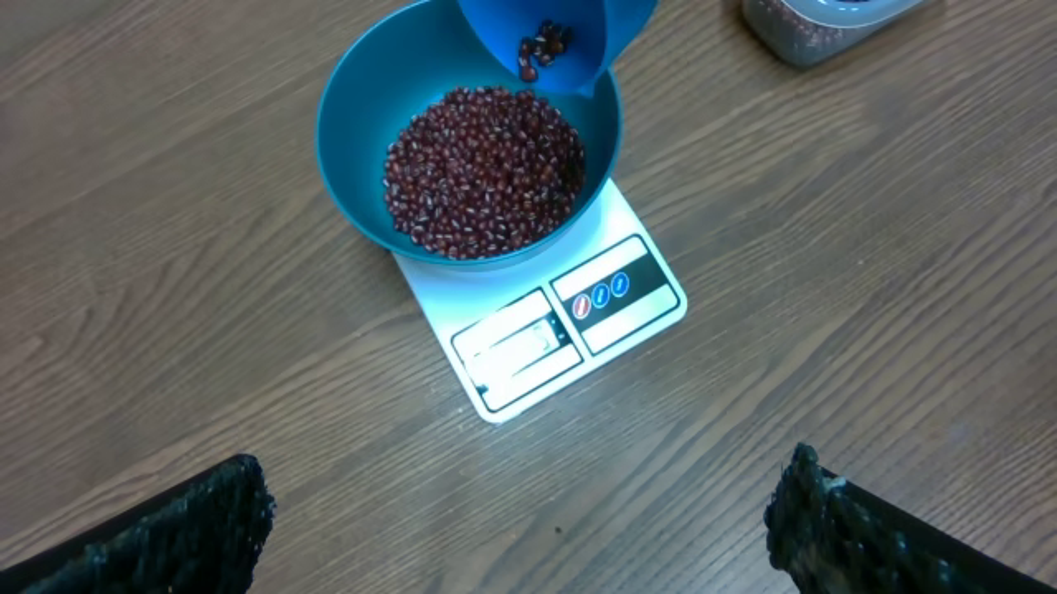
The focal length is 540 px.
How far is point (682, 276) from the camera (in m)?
0.364
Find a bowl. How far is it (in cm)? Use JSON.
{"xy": [420, 56], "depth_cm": 33.4}
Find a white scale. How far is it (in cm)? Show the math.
Position in the image: (534, 320)
Endpoints: (442, 343), (647, 233)
Size in the image = √((647 - 442)² + (343 - 233)²) = 233 px
Actual size ≈ 15.1 cm
Depth = focal length × actual size / size in the image = 540 × 15.1 / 233 = 35.0 cm
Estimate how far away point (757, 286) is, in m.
0.360
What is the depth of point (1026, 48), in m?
0.396
